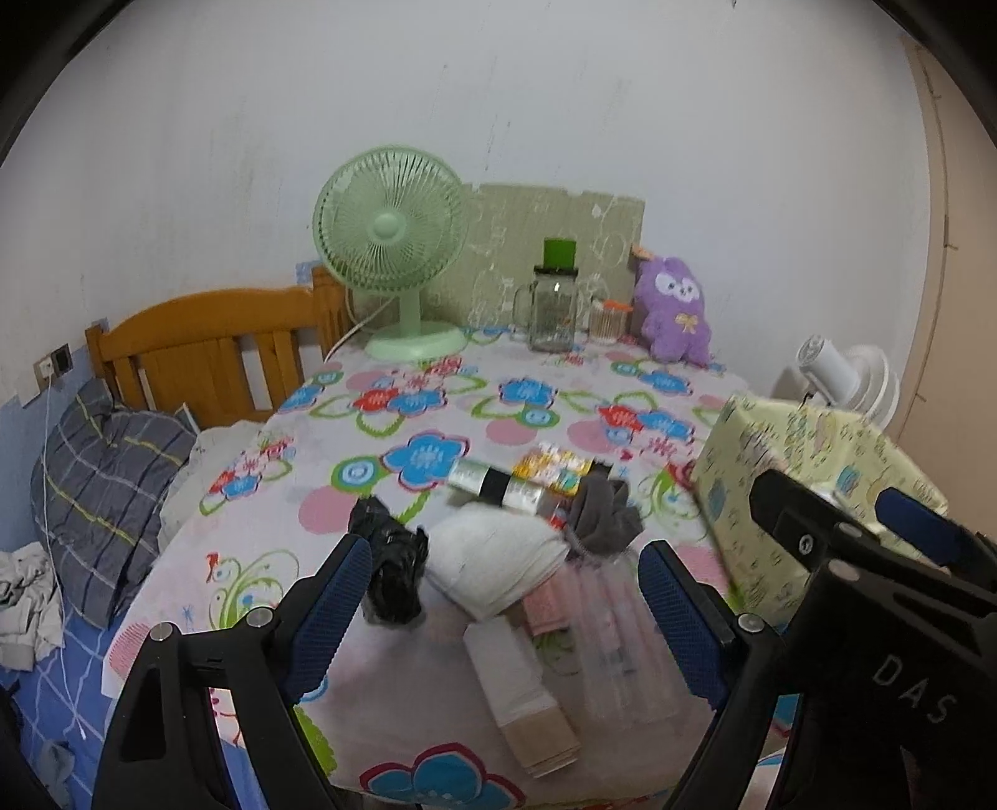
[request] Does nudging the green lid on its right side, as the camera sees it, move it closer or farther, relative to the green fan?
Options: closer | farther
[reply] closer
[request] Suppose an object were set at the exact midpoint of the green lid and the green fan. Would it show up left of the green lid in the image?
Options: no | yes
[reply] yes
